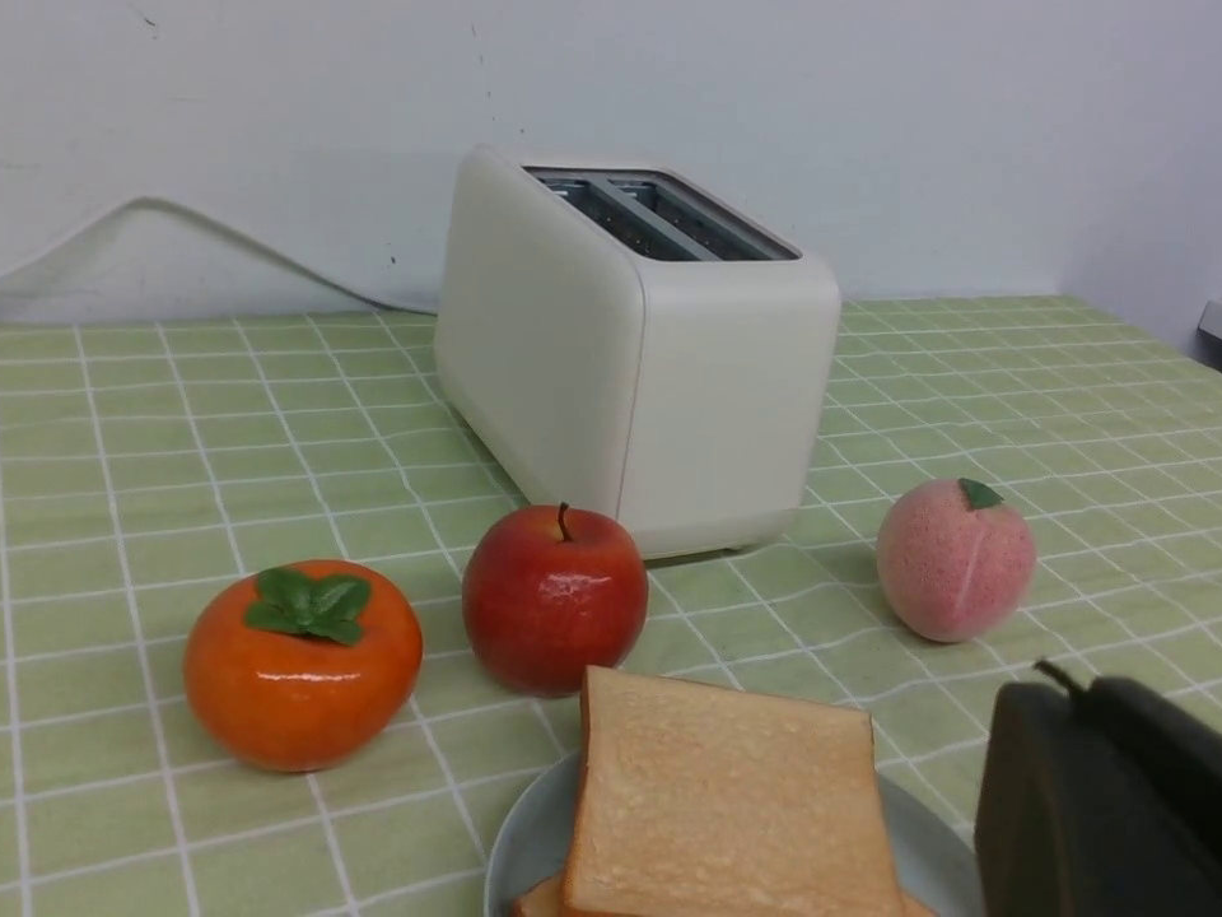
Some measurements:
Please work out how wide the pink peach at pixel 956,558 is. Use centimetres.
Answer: About 7.5 centimetres
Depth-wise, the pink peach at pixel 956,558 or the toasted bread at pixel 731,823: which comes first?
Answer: The toasted bread
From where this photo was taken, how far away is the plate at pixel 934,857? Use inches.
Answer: About 17.1 inches
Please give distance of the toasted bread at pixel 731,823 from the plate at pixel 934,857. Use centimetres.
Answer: About 9.4 centimetres
